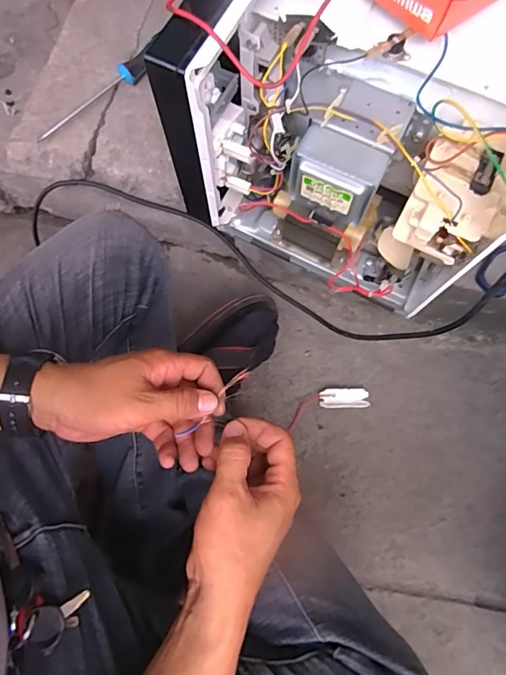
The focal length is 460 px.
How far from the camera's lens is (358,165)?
0.343 meters

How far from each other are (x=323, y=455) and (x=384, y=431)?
0.098m

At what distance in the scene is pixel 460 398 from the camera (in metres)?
0.721

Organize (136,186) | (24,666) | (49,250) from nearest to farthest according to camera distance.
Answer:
(24,666) < (49,250) < (136,186)

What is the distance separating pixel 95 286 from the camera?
19.44 inches

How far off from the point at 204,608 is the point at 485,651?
531 mm

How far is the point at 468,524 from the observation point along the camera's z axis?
687mm

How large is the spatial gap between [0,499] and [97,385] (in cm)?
15.7

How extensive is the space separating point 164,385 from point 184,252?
1.420 ft

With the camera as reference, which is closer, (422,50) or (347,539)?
(422,50)

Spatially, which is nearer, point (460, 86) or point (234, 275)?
point (460, 86)

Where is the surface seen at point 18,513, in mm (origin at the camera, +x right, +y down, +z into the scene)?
(-198, 143, 405)

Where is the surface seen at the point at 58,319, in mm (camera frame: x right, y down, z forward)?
(-205, -24, 482)

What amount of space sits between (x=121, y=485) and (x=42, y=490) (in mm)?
131

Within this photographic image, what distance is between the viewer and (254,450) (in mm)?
409

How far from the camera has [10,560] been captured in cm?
40.1

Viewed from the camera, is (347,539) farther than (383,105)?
Yes

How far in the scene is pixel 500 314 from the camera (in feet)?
2.033

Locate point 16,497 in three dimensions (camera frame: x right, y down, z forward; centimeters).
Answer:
(-20.2, 13.2, 40.8)

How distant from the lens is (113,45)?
63.2cm

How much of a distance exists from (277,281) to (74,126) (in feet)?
1.210

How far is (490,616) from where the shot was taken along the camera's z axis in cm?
67.3

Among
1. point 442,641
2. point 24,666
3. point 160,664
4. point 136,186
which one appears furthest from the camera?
point 442,641
